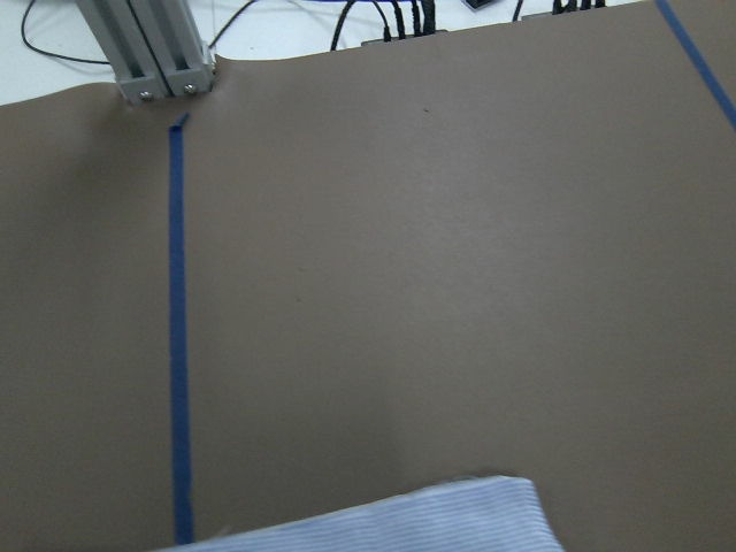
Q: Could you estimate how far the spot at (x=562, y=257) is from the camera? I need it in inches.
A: About 13.2 inches
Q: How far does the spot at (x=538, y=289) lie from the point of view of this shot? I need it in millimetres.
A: About 326 millimetres
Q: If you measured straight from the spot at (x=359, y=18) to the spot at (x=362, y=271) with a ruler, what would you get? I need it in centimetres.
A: About 38.9 centimetres
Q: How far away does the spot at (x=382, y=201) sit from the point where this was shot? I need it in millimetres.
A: About 360 millimetres
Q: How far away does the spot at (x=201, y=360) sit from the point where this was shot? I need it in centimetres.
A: About 31.2 centimetres
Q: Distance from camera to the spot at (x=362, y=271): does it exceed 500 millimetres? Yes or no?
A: No
